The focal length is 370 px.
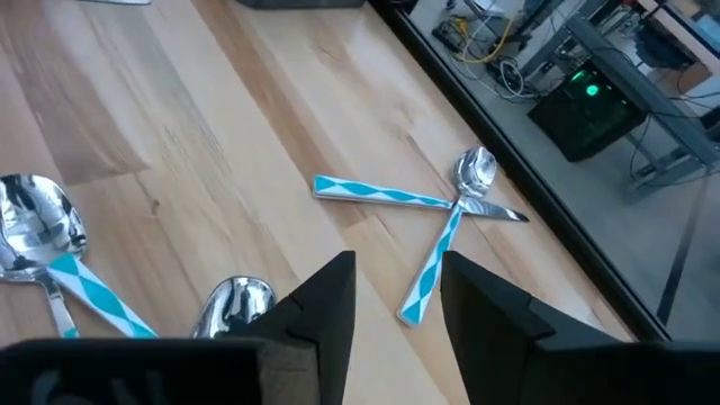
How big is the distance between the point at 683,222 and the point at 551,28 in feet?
5.75

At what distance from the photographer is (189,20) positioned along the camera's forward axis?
29.6 centimetres

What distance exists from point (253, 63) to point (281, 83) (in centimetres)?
2.8

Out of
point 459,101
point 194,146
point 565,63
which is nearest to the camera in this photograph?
point 194,146

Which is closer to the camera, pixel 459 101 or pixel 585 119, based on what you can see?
pixel 459 101

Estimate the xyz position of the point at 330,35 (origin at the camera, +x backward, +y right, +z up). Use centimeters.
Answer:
(-38.0, -3.7, 17.5)

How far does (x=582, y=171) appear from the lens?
2.36 metres

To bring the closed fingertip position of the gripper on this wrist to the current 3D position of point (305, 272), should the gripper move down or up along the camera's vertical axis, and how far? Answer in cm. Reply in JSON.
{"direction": "down", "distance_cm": 2.5}

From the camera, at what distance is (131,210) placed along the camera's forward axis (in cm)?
19.9

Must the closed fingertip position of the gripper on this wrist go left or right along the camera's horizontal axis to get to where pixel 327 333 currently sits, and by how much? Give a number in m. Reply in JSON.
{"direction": "left", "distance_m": 0.017}

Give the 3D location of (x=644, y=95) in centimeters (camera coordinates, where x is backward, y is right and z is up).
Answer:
(-210.0, 162.0, 62.8)

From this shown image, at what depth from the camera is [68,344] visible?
35mm

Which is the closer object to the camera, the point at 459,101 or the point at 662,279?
the point at 459,101

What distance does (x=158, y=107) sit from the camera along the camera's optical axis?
9.48 inches

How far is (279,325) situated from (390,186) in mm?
245

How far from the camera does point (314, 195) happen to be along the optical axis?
0.26m

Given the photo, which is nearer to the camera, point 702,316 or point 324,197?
point 324,197

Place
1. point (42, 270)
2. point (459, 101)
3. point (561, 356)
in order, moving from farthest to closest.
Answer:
1. point (459, 101)
2. point (42, 270)
3. point (561, 356)

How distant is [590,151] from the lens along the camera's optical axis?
7.630ft

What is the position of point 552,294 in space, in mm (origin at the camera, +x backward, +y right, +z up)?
(-324, 167, -82)

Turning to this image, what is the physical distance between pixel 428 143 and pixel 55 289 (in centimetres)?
29.6

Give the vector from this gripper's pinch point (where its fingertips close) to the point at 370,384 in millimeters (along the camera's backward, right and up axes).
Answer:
(-100, -8, -86)

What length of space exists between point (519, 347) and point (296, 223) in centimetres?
19.5

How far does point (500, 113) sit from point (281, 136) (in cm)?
226.7

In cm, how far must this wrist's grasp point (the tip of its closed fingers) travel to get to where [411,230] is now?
17.9

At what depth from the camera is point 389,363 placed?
22.1 cm

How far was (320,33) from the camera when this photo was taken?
1.227 ft
